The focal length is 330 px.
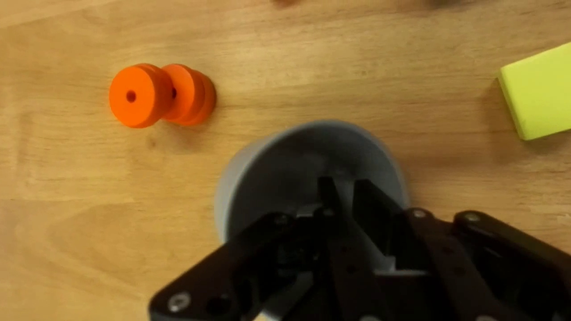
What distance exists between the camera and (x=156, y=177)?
240 millimetres

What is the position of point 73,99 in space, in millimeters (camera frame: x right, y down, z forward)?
(-173, -51, 265)

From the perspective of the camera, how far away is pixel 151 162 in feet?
0.791

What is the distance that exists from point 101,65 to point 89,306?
0.638 ft

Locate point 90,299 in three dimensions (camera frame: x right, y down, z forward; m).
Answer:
(-0.161, 0.112, 0.268)

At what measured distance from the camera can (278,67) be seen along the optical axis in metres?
0.205

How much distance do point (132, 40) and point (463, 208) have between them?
0.247 m

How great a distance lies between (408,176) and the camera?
7.19 inches

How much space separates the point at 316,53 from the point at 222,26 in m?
0.068

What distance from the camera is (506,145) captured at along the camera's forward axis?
0.166m

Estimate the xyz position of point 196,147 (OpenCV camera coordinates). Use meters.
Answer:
(-0.063, -0.010, 0.228)

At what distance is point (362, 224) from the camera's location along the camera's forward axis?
153 millimetres

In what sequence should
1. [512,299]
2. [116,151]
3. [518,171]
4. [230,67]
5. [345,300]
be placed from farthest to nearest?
[116,151] → [230,67] → [518,171] → [512,299] → [345,300]

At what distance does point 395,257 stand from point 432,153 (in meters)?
0.088

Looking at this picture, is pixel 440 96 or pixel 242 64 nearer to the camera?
pixel 440 96

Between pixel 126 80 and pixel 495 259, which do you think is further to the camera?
pixel 126 80

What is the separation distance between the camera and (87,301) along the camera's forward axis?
0.269m

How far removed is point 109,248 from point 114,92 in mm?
132

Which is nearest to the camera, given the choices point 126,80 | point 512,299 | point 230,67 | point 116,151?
point 512,299

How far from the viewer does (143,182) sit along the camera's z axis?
0.244 m

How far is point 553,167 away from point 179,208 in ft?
0.732

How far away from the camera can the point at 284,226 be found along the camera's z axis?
0.379 feet

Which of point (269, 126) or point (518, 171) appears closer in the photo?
point (518, 171)
